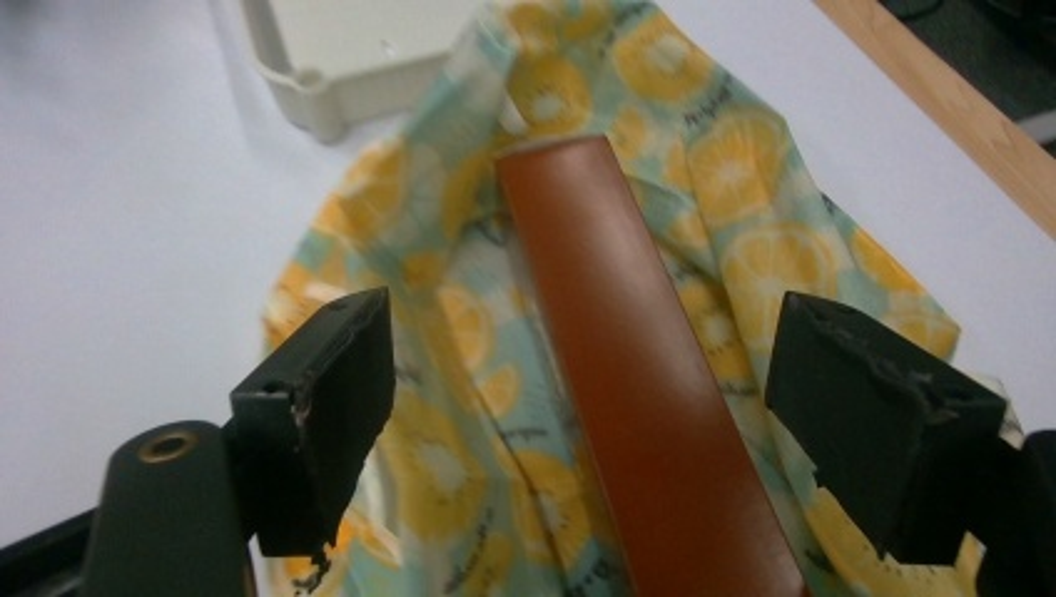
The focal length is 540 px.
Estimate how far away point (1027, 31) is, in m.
1.394
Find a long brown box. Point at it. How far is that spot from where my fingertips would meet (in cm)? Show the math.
Where the fingertips would meet: pixel (569, 329), depth ≈ 11.2 cm
Long brown box: pixel (636, 384), depth ≈ 17.9 cm
Ahead = object depth − fingertip depth = 17.9 − 11.2 = 6.7 cm
Right of the fingertips ≈ 2.7 cm
Down from the fingertips ≈ 2.2 cm
Distance = √(ahead² + right² + down²) = √(6.7² + 2.7² + 2.2²) = 7.6 cm
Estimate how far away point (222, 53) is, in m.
0.309
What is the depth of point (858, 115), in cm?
33.1
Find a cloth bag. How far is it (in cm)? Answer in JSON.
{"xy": [474, 374], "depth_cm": 23.1}
